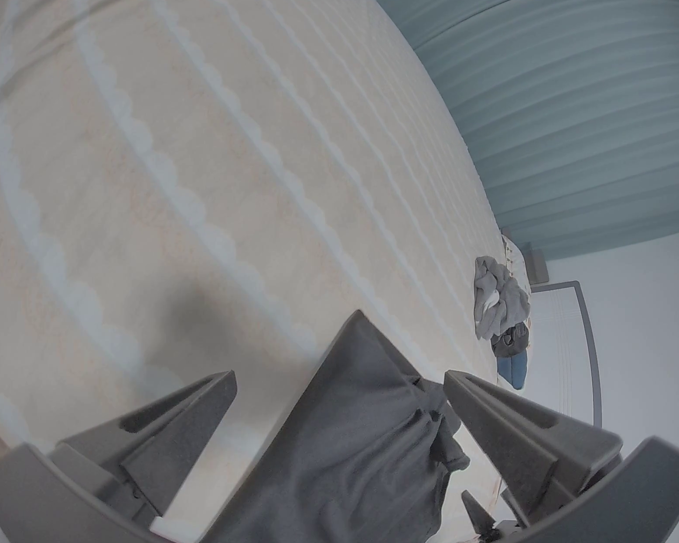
Prompt: Seen from the camera, which is farther off, the spot at (517, 153) or the spot at (407, 115)?
Response: Of the spot at (517, 153) and the spot at (407, 115), the one with the larger depth is the spot at (517, 153).

Prompt: the depth at the spot at (231, 454)?
Response: The picture puts the spot at (231, 454) at a depth of 10 cm.

Prompt: Which sits further from the lens, the spot at (410, 455) or the spot at (301, 311)?
Response: From the camera's viewpoint, the farther of the spot at (301, 311) and the spot at (410, 455) is the spot at (410, 455).

Prompt: need distance the spot at (194, 178) to the spot at (517, 153)
Response: The distance of the spot at (194, 178) from the spot at (517, 153) is about 165 cm.

